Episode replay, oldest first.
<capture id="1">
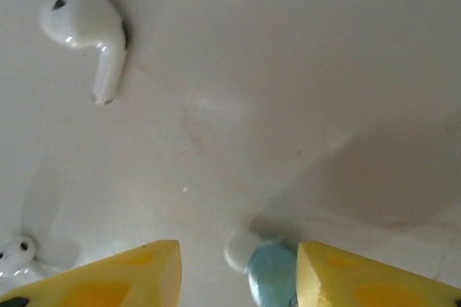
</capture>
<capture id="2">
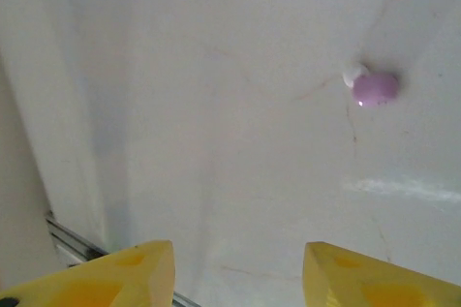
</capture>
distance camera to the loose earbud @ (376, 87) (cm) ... 18
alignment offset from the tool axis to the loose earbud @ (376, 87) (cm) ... right: 7, up: 1
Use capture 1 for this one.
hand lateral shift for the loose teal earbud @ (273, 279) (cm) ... right: 1
